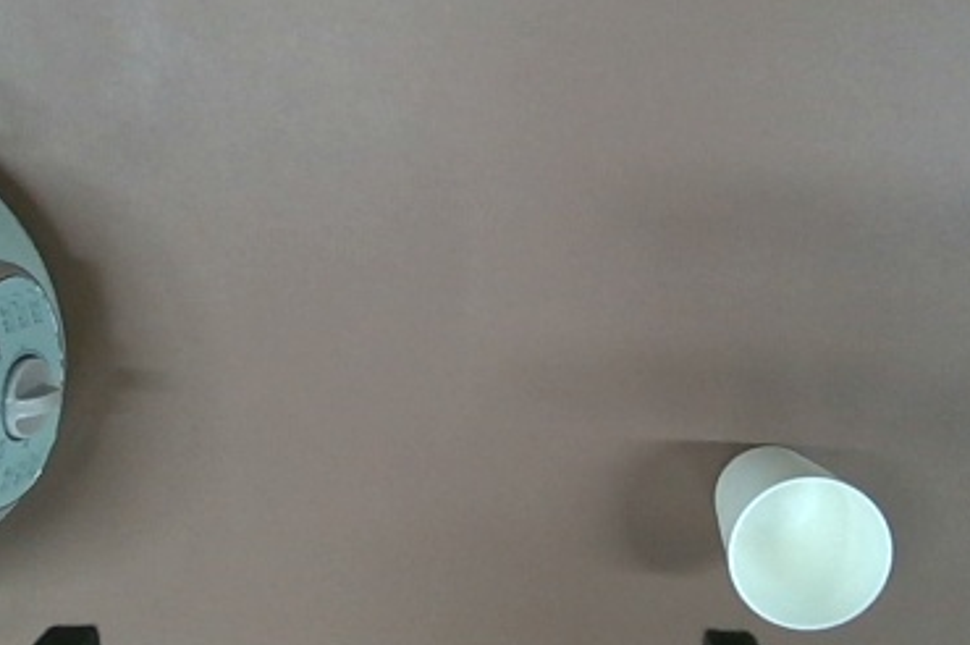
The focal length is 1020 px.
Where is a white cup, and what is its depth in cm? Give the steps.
Location: (808, 544)
Edge pixels: (717, 496), (878, 595)
Span in pixels = √((878 − 717)² + (595 − 496)²) = 189 px
Real span ≈ 8.6 cm
Depth = focal length × real span ÷ span in pixels = 1020 × 8.6 ÷ 189 = 46.4 cm
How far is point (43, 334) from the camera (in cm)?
52.1
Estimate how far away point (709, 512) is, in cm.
56.4
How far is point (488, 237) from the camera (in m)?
0.544
